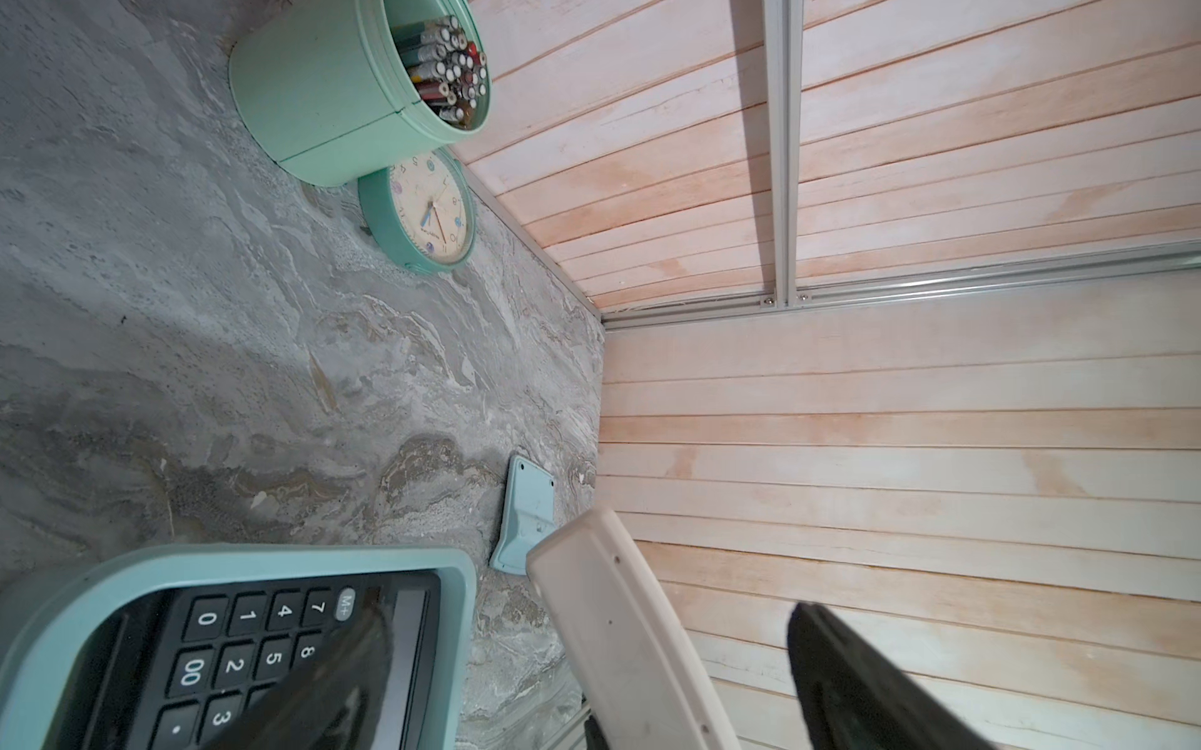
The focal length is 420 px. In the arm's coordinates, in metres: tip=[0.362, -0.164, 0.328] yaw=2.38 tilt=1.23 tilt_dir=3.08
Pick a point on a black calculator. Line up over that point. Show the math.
Black calculator: pixel (189, 654)
Going straight down, the gripper lands at: (200, 557)
Offset right in the image ≈ 0.017 m (measured in the arm's xy plane; from this camera angle, the point appears left of the landing spot)
Offset up in the image ≈ -0.044 m
Image right, in the arm's axes = (cos(yaw), sin(yaw)) = (cos(2.38), sin(2.38)) = (-0.724, 0.690)
Image up, in the arm's axes = (-sin(yaw), cos(yaw)) = (-0.690, -0.724)
Move = offset right · image right + offset up · image up = 0.017 · (-0.724, 0.690) + (-0.044) · (-0.690, -0.724) = (0.018, 0.044) m
New position = tip + move = (0.362, -0.164) + (0.018, 0.044) = (0.380, -0.120) m
Length of the move = √(0.018² + 0.044²) = 0.048 m
Lined up already (within 0.02 m)? 0.048 ≥ 0.02, so no
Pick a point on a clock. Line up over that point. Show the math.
Clock: pixel (415, 199)
Going straight down, the gripper lands at: (200, 557)
Offset right in the image ≈ 0.166 m
Offset up in the image ≈ 0.269 m
Image right, in the arm's axes = (cos(yaw), sin(yaw)) = (cos(2.38), sin(2.38)) = (-0.724, 0.690)
Image up, in the arm's axes = (-sin(yaw), cos(yaw)) = (-0.690, -0.724)
Move = offset right · image right + offset up · image up = 0.166 · (-0.724, 0.690) + 0.269 · (-0.690, -0.724) = (-0.306, -0.080) m
New position = tip + move = (0.362, -0.164) + (-0.306, -0.080) = (0.056, -0.244) m
Length of the move = √((-0.306)² + (-0.080)²) = 0.316 m
Lined up already (within 0.02 m)? 0.316 ≥ 0.02, so no
